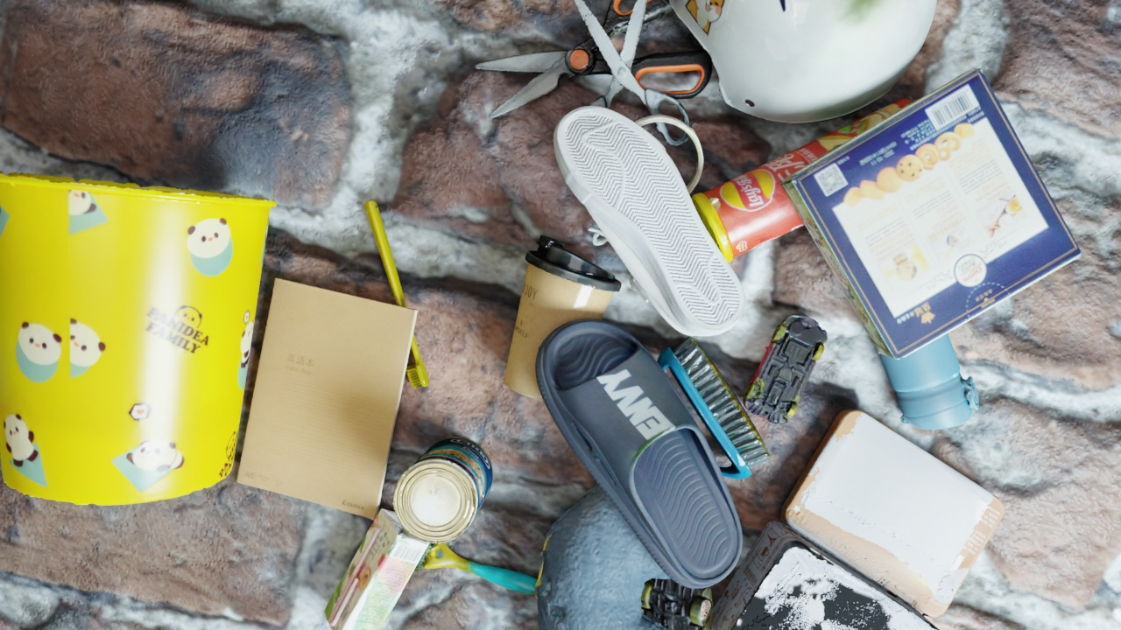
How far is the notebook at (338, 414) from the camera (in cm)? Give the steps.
Edge pixels: (346, 295), (305, 501)
Actual span across the view ~ 20.7 cm
Apparent span = sqrt((346 - 305)**2 + (501 - 295)**2) = 210 px
Focal length ~ 800 px
Depth = focal length * actual span / apparent span = 800 * 20.7 / 210 = 78.9 cm
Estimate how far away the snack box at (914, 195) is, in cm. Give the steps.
Edge pixels: (834, 272), (1031, 159)
Actual span across the view ~ 19.4 cm
Apparent span = sqrt((1031 - 834)**2 + (272 - 159)**2) = 227 px
Depth = focal length * actual span / apparent span = 800 * 19.4 / 227 = 68.4 cm
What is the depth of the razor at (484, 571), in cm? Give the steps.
Edge pixels: (426, 554), (536, 582)
Actual span across the view ~ 11.2 cm
Apparent span = sqrt((536 - 426)**2 + (582 - 554)**2) = 114 px
Depth = focal length * actual span / apparent span = 800 * 11.2 / 114 = 78.6 cm
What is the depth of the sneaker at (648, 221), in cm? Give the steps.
Edge pixels: (572, 110), (727, 331)
Actual span across the view ~ 25.0 cm
Apparent span = sqrt((727 - 572)**2 + (331 - 110)**2) = 270 px
Depth = focal length * actual span / apparent span = 800 * 25.0 / 270 = 74.1 cm
